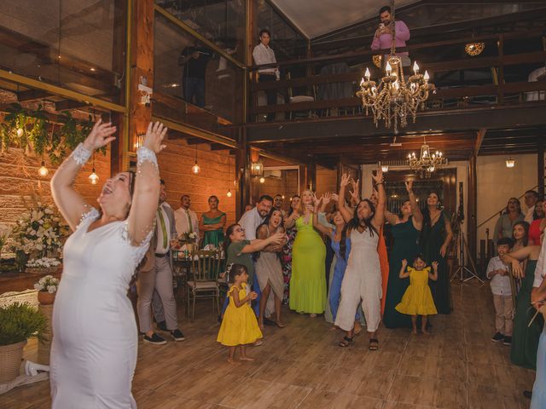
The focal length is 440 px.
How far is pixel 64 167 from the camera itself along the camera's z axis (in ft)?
6.93

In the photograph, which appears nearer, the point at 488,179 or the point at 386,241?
the point at 386,241

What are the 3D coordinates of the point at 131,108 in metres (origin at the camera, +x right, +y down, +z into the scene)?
(-1.96, -1.33, 6.11)

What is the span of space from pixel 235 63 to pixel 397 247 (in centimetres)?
510

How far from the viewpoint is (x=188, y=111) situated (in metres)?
7.34

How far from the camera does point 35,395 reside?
3521 millimetres

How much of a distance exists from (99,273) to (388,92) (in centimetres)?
426

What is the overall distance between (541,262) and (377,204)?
6.93 ft

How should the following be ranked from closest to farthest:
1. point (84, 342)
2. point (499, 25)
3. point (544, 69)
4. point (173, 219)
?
1. point (84, 342)
2. point (173, 219)
3. point (544, 69)
4. point (499, 25)

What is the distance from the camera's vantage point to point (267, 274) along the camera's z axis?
5.36m

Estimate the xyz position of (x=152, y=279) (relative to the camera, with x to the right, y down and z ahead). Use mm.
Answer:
(-1338, 837, 4875)

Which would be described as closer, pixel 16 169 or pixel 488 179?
pixel 16 169

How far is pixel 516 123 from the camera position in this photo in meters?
6.68

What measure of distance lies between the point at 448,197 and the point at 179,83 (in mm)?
8043

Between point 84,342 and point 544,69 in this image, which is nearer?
point 84,342

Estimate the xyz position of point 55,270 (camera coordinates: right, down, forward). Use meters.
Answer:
(-2.40, 0.73, 4.84)

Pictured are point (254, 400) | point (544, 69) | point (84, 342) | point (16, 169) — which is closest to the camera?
point (84, 342)

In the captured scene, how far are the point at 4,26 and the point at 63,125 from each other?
122cm

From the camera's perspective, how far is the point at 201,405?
11.1ft

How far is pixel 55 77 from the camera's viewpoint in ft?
17.1

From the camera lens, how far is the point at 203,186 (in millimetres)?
10109

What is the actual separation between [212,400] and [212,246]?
145 inches

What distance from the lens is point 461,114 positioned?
697 cm
